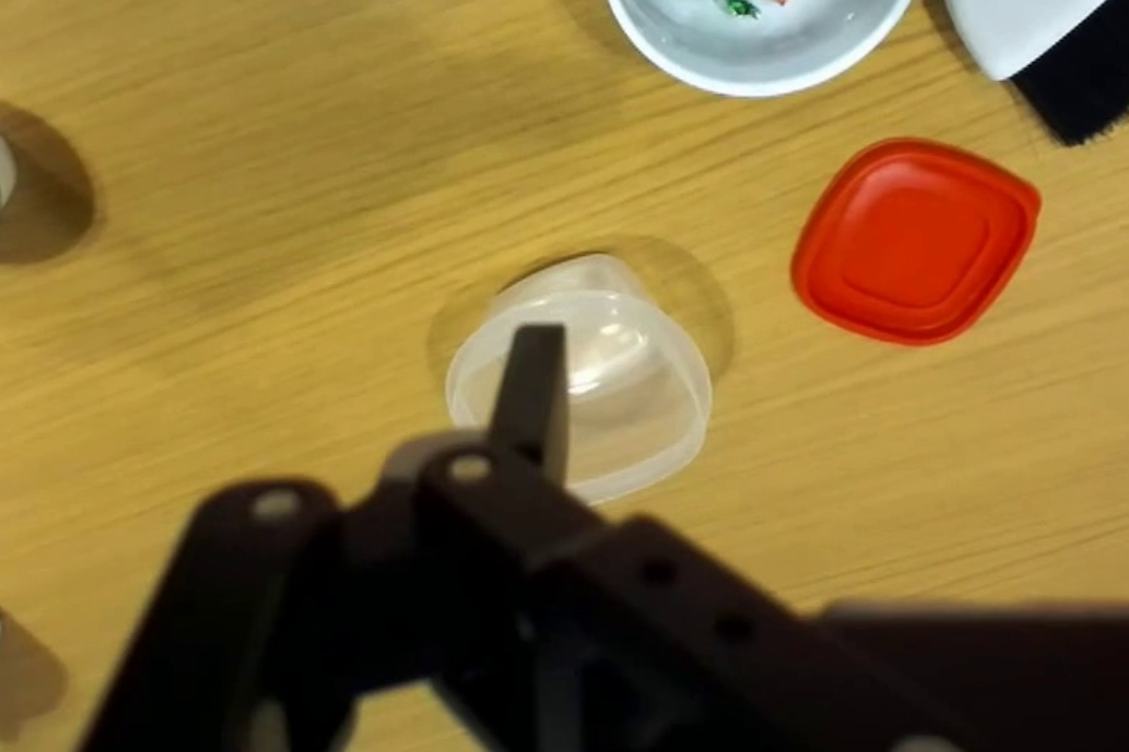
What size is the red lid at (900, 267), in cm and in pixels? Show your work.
Real size ≈ 11.1 cm
Opposite edges: (867, 335), (959, 152)
Size in pixels = √((959 − 867)² + (335 − 152)²) = 205 px
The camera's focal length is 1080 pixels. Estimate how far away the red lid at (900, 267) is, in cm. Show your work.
Depth = focal length × real size ÷ size in pixels = 1080 × 11.1 ÷ 205 = 58.5 cm
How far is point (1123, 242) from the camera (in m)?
0.57
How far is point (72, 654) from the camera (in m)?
0.69
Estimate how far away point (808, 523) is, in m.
0.68
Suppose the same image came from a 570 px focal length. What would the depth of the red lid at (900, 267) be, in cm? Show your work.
Depth = focal length × real size ÷ size in pixels = 570 × 11.1 ÷ 205 = 30.9 cm
